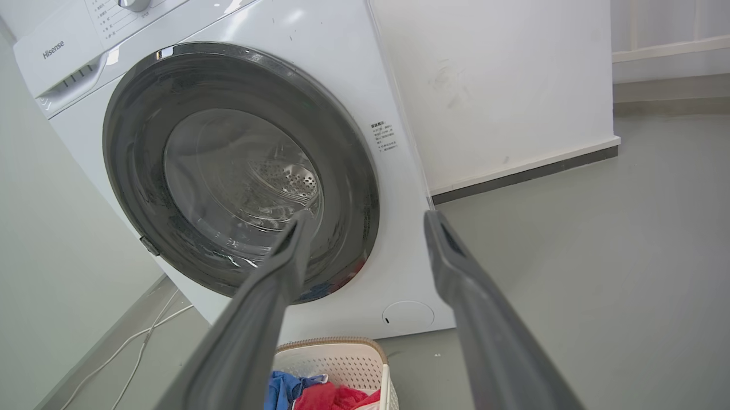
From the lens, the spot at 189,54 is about 35.7 cm away.
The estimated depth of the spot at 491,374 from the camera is 6.1 cm.
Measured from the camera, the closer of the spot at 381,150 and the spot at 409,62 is the spot at 381,150.
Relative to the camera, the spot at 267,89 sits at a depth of 37.7 cm.
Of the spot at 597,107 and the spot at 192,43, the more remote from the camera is the spot at 597,107.
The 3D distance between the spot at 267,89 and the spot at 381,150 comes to 18.6 cm.
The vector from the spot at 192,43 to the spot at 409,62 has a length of 71.9 cm.
